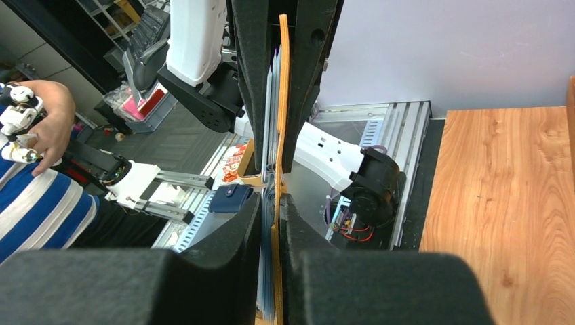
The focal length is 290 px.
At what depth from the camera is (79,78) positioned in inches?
140.88

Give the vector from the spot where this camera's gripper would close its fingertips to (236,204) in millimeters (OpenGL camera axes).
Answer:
(-108, -83, -537)

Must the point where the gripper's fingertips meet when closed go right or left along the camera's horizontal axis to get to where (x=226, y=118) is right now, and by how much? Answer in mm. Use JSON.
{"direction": "left", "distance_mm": 79}

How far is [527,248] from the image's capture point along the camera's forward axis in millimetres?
405

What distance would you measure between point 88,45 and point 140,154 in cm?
178.8

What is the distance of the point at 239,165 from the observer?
0.75 meters

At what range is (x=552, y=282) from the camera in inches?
14.57

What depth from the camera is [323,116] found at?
0.80 meters

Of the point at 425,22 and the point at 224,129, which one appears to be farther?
the point at 425,22

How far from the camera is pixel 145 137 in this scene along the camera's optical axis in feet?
10.74

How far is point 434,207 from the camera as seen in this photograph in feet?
1.64

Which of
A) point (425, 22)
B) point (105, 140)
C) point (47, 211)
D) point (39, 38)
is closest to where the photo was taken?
point (425, 22)

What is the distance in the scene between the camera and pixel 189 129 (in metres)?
2.90

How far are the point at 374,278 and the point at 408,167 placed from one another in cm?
59.5

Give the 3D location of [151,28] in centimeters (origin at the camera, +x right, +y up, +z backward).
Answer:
(-27.3, 27.1, -59.4)

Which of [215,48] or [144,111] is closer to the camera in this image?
[215,48]

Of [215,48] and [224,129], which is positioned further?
[224,129]

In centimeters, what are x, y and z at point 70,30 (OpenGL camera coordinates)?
(-257.1, 156.5, -346.9)

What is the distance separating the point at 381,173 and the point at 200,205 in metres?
0.51

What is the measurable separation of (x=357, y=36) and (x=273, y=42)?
20.44 inches

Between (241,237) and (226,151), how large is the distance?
32.55 inches

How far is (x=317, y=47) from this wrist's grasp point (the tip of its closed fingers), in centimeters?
8.7

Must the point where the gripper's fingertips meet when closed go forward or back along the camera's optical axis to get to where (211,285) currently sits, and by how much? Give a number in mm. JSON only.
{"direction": "back", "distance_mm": 102}

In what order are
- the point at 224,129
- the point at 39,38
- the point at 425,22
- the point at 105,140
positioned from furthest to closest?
1. the point at 105,140
2. the point at 39,38
3. the point at 425,22
4. the point at 224,129

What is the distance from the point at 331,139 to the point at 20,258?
426mm

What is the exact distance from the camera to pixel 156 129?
326.2 centimetres

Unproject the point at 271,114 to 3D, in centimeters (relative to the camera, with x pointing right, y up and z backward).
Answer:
(-0.7, 2.5, -15.4)
